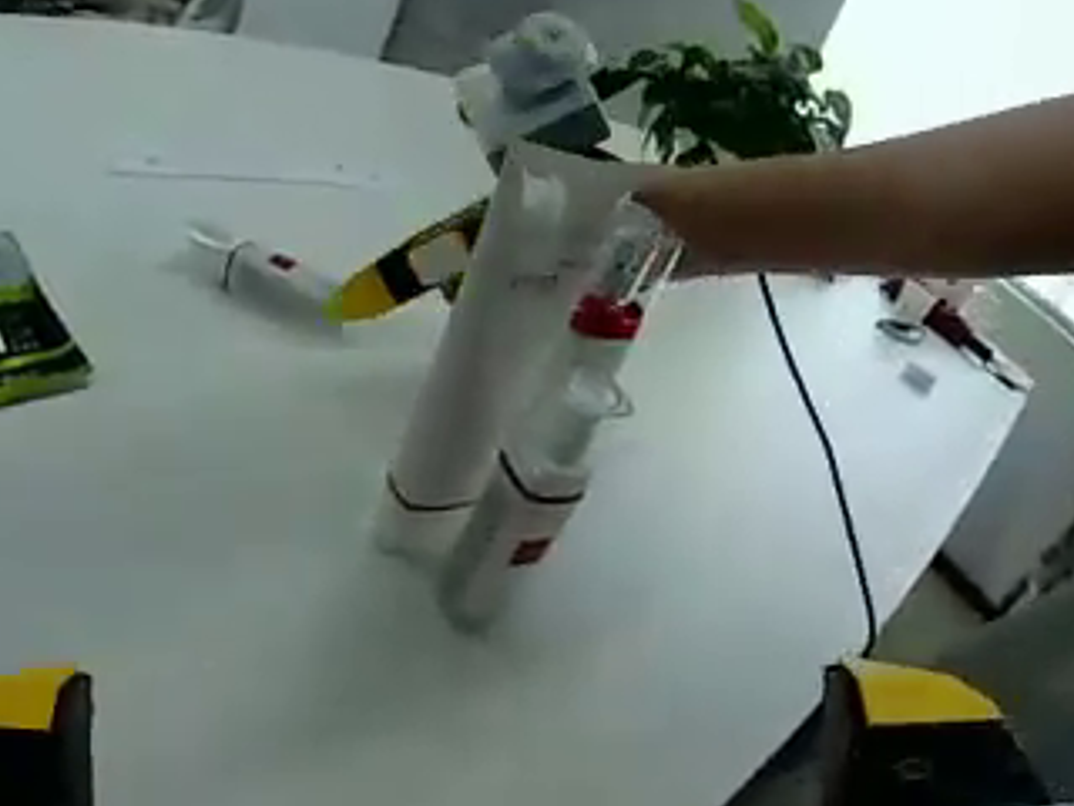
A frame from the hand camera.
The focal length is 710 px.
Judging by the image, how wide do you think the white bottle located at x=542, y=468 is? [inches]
Close to 1.2 in.

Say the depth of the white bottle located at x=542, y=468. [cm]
Close to 24.4 cm.

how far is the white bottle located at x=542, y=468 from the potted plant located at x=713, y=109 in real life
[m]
The distance is about 0.902 m.

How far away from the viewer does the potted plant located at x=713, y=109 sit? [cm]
Around 97.3 cm.

